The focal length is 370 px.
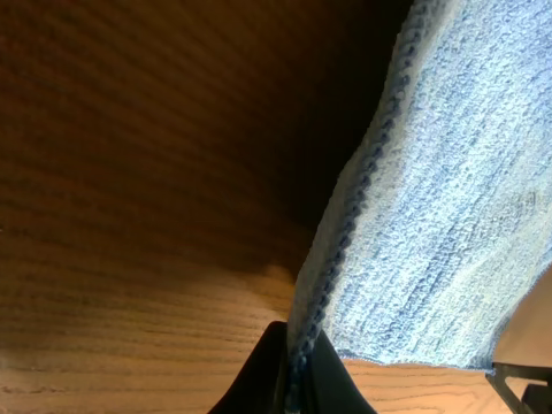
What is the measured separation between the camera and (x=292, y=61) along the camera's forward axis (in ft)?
0.281

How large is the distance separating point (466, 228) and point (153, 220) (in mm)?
144

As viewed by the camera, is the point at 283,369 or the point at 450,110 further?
the point at 450,110

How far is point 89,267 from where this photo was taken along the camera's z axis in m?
0.079

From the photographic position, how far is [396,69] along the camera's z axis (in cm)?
9.3

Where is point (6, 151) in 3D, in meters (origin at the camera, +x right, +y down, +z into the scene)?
(-0.044, -0.009, 0.062)

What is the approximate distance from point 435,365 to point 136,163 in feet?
0.744

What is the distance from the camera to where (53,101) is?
0.207 feet

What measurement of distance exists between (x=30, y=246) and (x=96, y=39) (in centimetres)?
3.9

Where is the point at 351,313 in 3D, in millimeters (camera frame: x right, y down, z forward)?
(29, 41, 143)

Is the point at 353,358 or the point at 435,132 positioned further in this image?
the point at 353,358

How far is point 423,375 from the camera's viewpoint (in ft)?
0.772

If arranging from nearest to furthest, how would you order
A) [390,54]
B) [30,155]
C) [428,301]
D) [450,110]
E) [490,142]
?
[30,155], [390,54], [450,110], [490,142], [428,301]

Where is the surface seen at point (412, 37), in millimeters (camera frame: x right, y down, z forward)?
(33, -42, 90)

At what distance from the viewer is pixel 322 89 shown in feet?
0.309

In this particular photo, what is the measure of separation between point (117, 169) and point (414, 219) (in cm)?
10.8

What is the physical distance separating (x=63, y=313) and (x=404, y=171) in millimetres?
104

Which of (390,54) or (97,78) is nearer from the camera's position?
(97,78)

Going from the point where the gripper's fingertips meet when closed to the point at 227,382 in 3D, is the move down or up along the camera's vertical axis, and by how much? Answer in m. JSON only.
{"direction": "down", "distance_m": 0.023}

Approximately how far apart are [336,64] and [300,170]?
0.028m

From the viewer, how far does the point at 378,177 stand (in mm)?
113

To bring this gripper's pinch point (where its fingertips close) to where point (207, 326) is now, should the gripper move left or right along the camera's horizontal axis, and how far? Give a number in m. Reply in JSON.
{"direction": "left", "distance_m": 0.022}

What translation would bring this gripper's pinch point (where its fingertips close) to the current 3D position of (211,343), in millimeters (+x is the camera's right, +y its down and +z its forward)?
(-22, 6, 15)

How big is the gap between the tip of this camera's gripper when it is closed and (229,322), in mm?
23

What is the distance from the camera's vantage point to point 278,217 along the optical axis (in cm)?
10.4

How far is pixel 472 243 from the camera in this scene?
180 mm

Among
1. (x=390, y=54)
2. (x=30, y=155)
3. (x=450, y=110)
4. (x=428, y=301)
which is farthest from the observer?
(x=428, y=301)
